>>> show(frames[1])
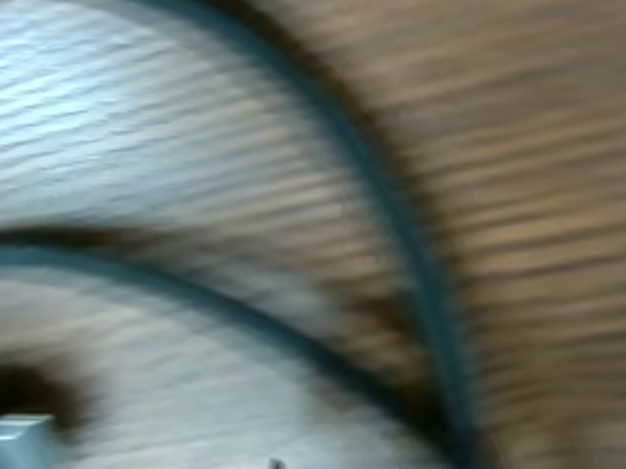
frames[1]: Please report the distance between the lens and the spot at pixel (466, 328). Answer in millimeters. About 95mm
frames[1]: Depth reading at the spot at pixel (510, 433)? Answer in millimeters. About 99mm
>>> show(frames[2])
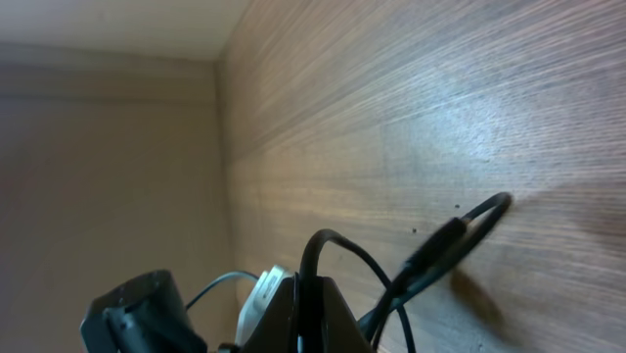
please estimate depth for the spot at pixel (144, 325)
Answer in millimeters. About 234mm
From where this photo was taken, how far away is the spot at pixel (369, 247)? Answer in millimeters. About 347mm
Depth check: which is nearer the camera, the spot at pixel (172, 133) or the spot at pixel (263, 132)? The spot at pixel (263, 132)
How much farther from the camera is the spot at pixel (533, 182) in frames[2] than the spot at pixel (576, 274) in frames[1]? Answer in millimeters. 110mm
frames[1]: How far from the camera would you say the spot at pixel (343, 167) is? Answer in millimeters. About 91mm
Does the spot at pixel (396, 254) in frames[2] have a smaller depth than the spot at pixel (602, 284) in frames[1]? No
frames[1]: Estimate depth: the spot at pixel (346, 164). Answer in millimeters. About 90mm
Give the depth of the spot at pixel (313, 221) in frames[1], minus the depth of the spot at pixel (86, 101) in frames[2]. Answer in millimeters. -610mm
